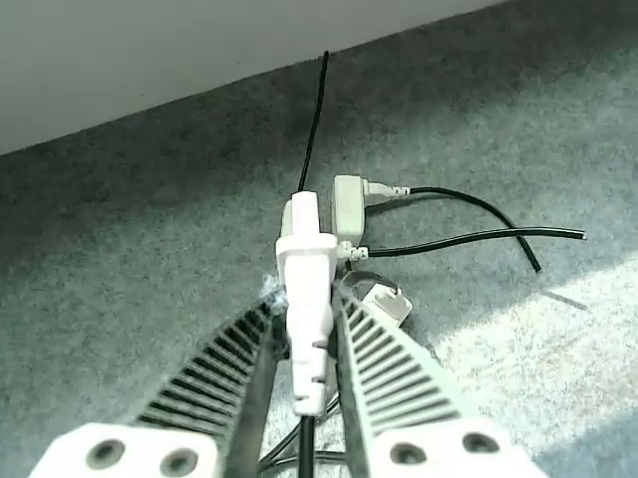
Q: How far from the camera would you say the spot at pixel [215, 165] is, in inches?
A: About 14.4 inches.
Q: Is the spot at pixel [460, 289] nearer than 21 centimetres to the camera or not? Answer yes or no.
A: no
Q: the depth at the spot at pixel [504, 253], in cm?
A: Roughly 34.1 centimetres.
